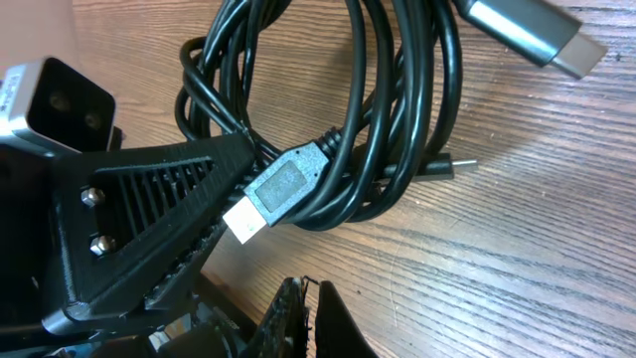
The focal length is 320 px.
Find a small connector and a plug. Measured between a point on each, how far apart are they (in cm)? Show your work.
Small connector: pixel (279, 189), depth ~ 11.6 cm
Plug: pixel (529, 24), depth ~ 8.8 cm
Gap across the image ~ 8.5 cm
Depth gap = 11.6 - 8.8 = 2.8 cm
Straight-line distance = sqrt(gap across the image**2 + depth gap**2) = sqrt(8.5**2 + 2.8**2) = 8.9 cm
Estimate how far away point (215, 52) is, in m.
0.143
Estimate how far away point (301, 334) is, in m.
0.063
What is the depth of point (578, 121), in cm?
15.0
